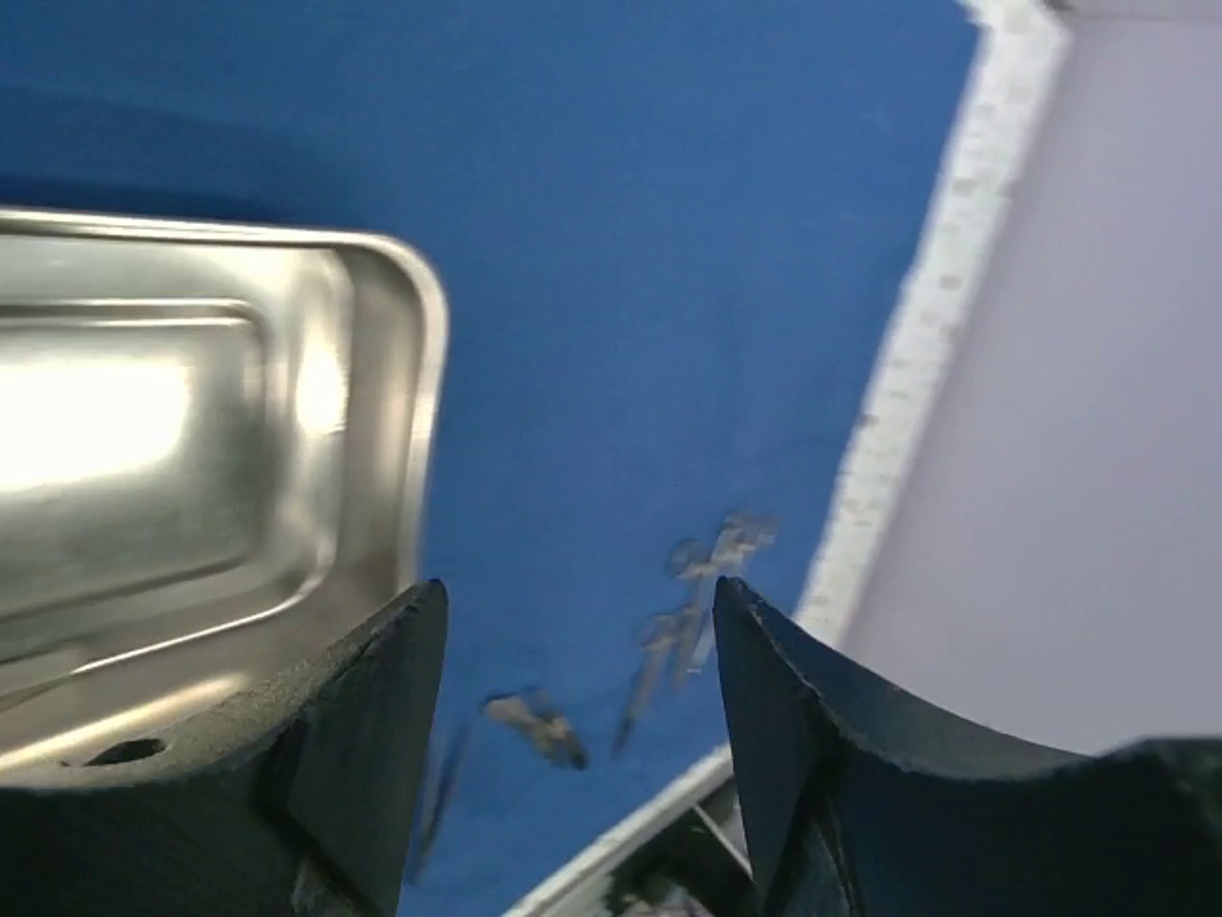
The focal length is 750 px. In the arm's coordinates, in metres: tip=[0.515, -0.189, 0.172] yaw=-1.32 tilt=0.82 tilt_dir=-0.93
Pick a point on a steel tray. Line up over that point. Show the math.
Steel tray: at (392, 383)
Spot straight below the gripper: (265, 361)
Offset right in the image ≈ 0.031 m
Offset up in the image ≈ -0.010 m
Image right, in the arm's axes = (cos(yaw), sin(yaw)) = (cos(-1.32), sin(-1.32)) = (0.248, -0.969)
Image up, in the arm's axes = (-sin(yaw), cos(yaw)) = (0.969, 0.248)
Move = offset right × image right + offset up × image up = 0.031 × (0.248, -0.969) + (-0.010) × (0.969, 0.248) = (-0.002, -0.033) m
Target = tip + move = (0.515, -0.189) + (-0.002, -0.033) = (0.513, -0.222) m
Length of the move = √((-0.002)² + (-0.033)²) = 0.033 m
Already lined up (within 0.02 m)? 0.033 ≥ 0.02, so no
